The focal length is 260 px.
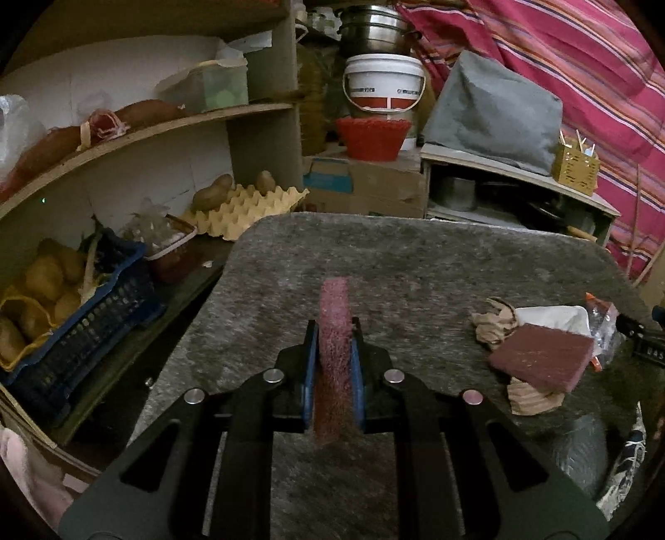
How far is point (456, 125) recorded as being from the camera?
0.745 meters

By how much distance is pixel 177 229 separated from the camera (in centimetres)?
45.0

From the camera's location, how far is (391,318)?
0.246 metres

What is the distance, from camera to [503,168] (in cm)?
60.2

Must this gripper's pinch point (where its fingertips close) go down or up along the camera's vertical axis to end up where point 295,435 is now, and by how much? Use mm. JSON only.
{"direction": "down", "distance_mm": 88}

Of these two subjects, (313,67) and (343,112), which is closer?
(313,67)

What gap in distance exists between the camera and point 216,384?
186 millimetres

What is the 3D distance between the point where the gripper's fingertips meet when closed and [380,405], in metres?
0.065

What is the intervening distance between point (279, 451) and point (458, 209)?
0.880 meters

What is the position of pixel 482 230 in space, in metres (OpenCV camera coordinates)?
(0.239, -0.055, 0.359)

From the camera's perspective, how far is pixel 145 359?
0.326m

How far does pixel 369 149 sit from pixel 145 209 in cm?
60.7

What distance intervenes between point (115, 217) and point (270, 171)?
47.6 centimetres

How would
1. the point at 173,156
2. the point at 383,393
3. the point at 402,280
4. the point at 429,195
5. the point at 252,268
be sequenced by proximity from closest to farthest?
the point at 383,393, the point at 402,280, the point at 252,268, the point at 173,156, the point at 429,195

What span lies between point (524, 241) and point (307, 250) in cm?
35.8

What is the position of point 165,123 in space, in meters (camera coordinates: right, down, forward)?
(-0.257, -0.217, 0.288)

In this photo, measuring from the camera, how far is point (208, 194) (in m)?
0.611

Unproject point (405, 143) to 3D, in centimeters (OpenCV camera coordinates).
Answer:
(26.9, -45.1, 85.0)

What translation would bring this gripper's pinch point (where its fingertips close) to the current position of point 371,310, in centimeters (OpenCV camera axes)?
(3.9, 1.2, 12.5)

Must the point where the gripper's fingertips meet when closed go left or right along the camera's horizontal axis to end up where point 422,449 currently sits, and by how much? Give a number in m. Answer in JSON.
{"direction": "right", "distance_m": 0.021}

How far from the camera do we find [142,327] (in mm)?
341

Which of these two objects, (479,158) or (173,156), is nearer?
(173,156)

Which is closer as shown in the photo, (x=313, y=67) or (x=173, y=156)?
(x=173, y=156)

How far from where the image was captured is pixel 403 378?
0.074 meters

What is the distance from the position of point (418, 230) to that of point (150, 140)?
0.653 m

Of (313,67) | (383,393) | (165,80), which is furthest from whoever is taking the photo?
(313,67)

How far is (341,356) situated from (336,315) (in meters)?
0.019
